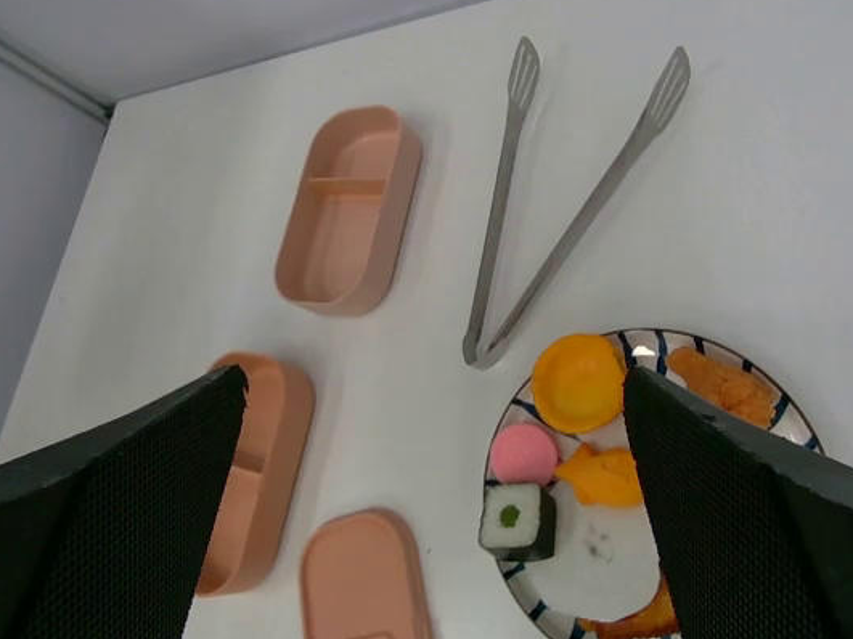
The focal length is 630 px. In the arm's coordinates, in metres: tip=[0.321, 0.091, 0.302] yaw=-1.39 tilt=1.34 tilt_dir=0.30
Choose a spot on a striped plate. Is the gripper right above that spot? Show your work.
Striped plate: pixel (599, 573)
Where the gripper would land: (656, 502)
Error right in the image ~ -0.032 m
Error up in the image ~ -0.040 m
Image right, in the arm's axes = (cos(yaw), sin(yaw)) = (cos(-1.39), sin(-1.39)) = (0.180, -0.984)
Image up, in the arm's axes = (-sin(yaw), cos(yaw)) = (0.984, 0.180)
Move = error right * image right + error up * image up = -0.032 * (0.180, -0.984) + (-0.040) * (0.984, 0.180) = (-0.045, 0.024) m
Goal = tip + move = (0.321, 0.091) + (-0.045, 0.024) = (0.276, 0.115) m
Length of the move = sqrt((-0.045)**2 + 0.024**2) = 0.051 m
Lined up (within 0.02 m)? 0.051 >= 0.02, so no
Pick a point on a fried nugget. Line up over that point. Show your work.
Fried nugget: pixel (731, 389)
Where the gripper would land: (656, 502)
Error right in the image ~ 0.056 m
Error up in the image ~ 0.051 m
Image right, in the arm's axes = (cos(yaw), sin(yaw)) = (cos(-1.39), sin(-1.39)) = (0.180, -0.984)
Image up, in the arm's axes = (-sin(yaw), cos(yaw)) = (0.984, 0.180)
Move = error right * image right + error up * image up = 0.056 * (0.180, -0.984) + 0.051 * (0.984, 0.180) = (0.060, -0.046) m
Goal = tip + move = (0.321, 0.091) + (0.060, -0.046) = (0.381, 0.045) m
Length of the move = sqrt(0.060**2 + (-0.046)**2) = 0.076 m
Lined up before the move (within 0.02 m)? 0.076 >= 0.02, so no
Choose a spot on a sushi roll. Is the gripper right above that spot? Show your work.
Sushi roll: pixel (518, 520)
Where the gripper would land: (656, 502)
Error right in the image ~ -0.076 m
Error up in the image ~ -0.010 m
Image right, in the arm's axes = (cos(yaw), sin(yaw)) = (cos(-1.39), sin(-1.39)) = (0.180, -0.984)
Image up, in the arm's axes = (-sin(yaw), cos(yaw)) = (0.984, 0.180)
Move = error right * image right + error up * image up = -0.076 * (0.180, -0.984) + (-0.010) * (0.984, 0.180) = (-0.024, 0.073) m
Goal = tip + move = (0.321, 0.091) + (-0.024, 0.073) = (0.297, 0.164) m
Length of the move = sqrt((-0.024)**2 + 0.073**2) = 0.077 m
Lined up (within 0.02 m)? 0.077 >= 0.02, so no
